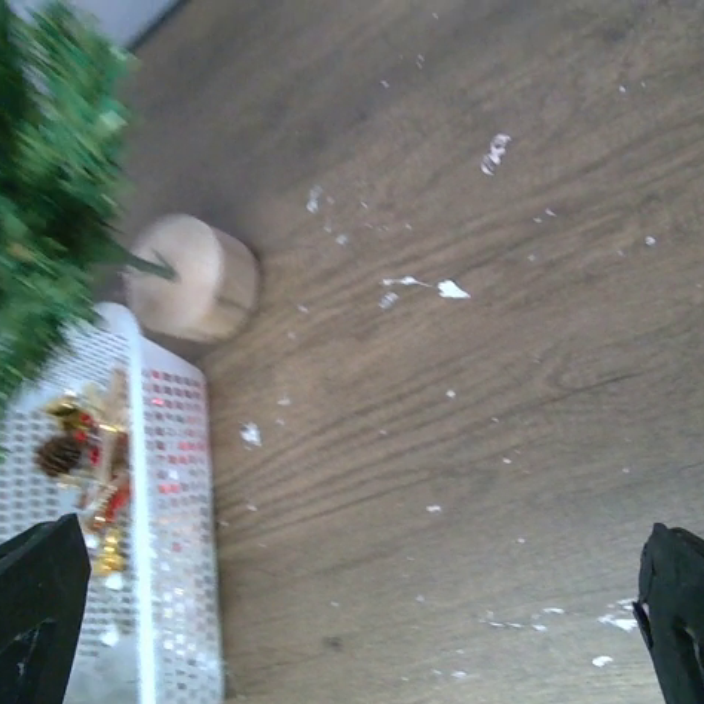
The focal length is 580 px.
The in-plane displacement between the gripper axis and the white basket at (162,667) amounts to 0.145 m left and 0.275 m down.
Ignoring sideways offset, the white basket is ahead of the fingertips along the tool axis by 0.182 m.
